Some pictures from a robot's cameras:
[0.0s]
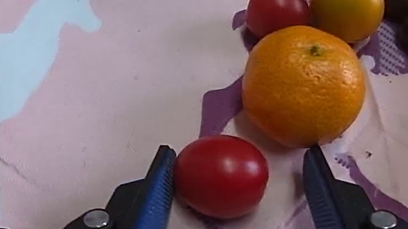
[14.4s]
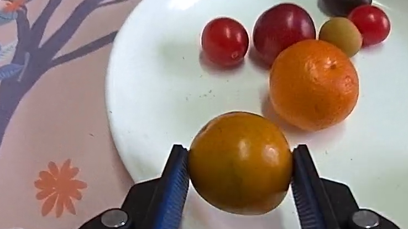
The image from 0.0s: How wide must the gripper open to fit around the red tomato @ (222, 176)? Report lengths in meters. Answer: About 0.031 m.
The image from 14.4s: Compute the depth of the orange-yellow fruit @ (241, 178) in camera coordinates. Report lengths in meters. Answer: It's about 0.101 m away.
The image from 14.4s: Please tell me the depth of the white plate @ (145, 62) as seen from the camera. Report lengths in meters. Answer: It's about 0.189 m away.
